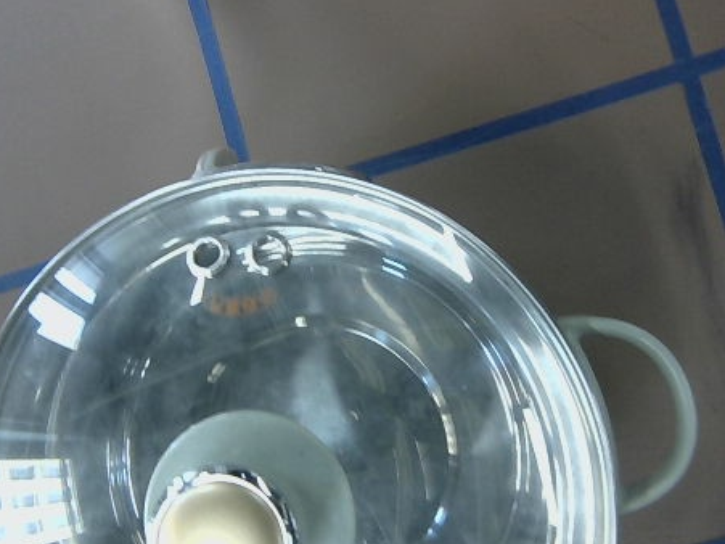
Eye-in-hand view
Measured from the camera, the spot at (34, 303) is 0.298 meters away.
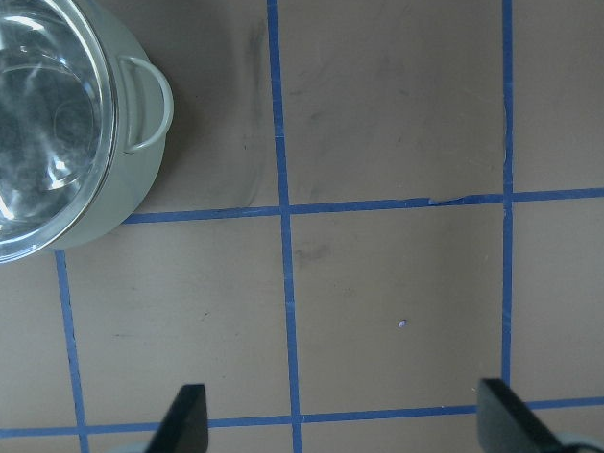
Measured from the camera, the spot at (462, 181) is 0.463 meters away.
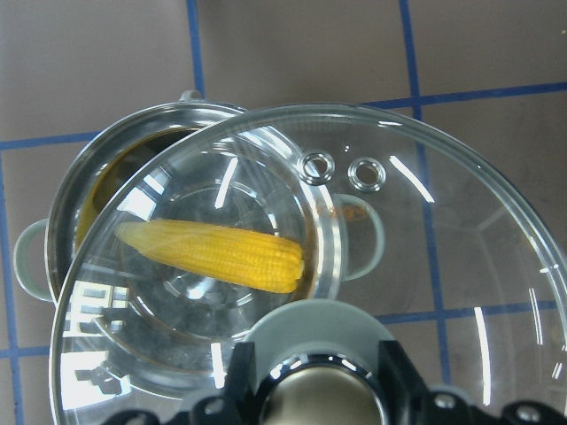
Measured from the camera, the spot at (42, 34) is 0.475 meters away.
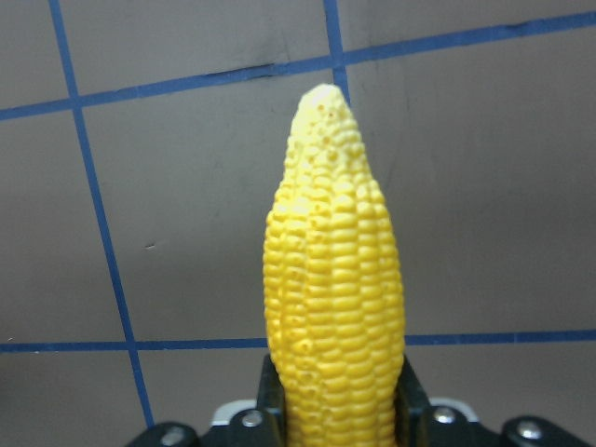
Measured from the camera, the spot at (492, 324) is 0.358 meters away.
